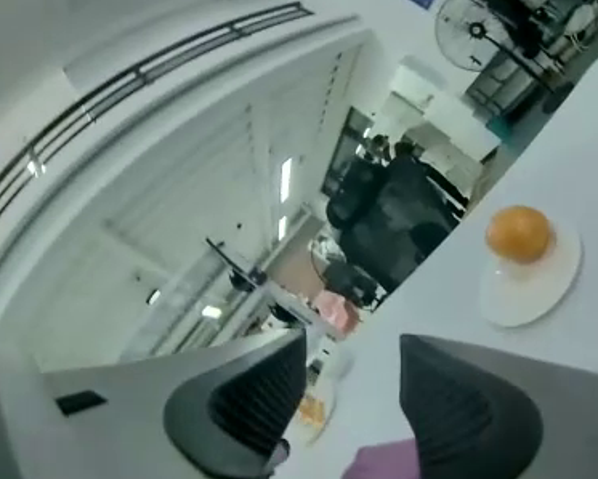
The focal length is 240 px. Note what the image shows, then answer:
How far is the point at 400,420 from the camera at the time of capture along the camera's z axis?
11.39 inches

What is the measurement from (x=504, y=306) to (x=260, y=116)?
118.45 inches

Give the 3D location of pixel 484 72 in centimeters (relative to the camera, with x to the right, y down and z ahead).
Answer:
(218.1, -201.6, 193.4)

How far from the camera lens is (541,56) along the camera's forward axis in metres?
1.32

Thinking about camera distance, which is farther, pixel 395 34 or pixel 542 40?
pixel 395 34

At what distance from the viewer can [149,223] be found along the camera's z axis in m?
2.50

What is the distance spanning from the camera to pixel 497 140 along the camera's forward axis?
2.20m

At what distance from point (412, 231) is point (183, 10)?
178.77 inches

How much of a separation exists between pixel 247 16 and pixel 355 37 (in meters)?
1.53

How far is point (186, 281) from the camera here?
159.5 cm

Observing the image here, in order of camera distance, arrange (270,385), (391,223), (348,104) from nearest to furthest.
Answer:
(270,385), (391,223), (348,104)

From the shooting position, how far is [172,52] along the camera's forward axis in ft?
7.21

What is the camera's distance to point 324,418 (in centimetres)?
51.3

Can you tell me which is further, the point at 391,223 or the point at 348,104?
the point at 348,104

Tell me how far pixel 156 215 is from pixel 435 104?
3621mm

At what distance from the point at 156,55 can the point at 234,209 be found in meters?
2.45

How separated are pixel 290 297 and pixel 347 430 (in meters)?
1.06

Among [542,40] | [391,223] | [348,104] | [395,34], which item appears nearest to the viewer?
[391,223]

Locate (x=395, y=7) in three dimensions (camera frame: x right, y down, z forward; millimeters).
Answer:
(1081, -2957, 2069)

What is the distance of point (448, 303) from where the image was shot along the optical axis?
0.36m

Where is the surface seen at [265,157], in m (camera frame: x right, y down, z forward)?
(-0.512, -1.168, 3.403)

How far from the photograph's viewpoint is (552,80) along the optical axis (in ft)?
4.43

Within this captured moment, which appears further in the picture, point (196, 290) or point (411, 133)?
point (411, 133)
